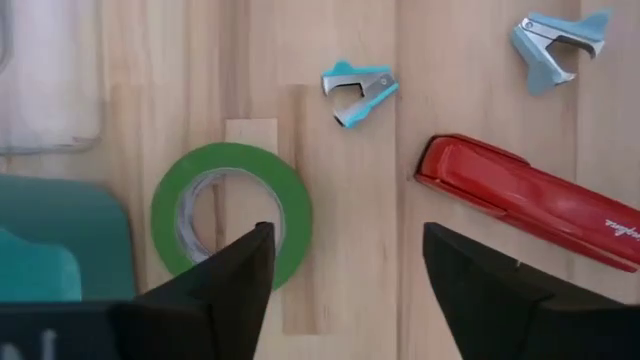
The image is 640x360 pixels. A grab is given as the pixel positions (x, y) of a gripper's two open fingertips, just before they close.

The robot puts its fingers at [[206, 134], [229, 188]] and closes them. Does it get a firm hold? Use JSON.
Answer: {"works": true}

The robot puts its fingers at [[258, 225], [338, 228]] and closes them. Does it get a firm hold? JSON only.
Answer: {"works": true}

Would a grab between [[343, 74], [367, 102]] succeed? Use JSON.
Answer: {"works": false, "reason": "too_narrow"}

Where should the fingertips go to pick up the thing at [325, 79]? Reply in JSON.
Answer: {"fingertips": [[326, 56], [384, 120]]}

